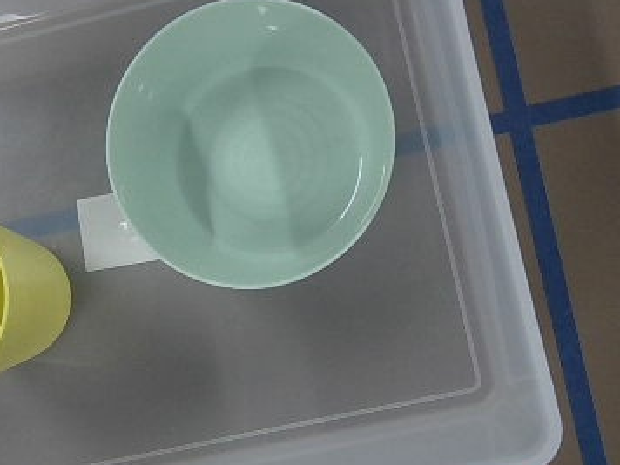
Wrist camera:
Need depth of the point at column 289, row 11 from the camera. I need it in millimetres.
336 millimetres
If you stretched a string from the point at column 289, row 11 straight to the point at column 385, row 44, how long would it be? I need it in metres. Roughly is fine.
0.06 metres
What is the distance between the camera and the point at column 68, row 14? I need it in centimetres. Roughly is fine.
40 centimetres
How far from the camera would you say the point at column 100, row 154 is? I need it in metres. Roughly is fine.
0.39 metres
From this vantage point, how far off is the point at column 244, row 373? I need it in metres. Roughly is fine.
0.37 metres
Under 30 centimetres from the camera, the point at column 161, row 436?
no
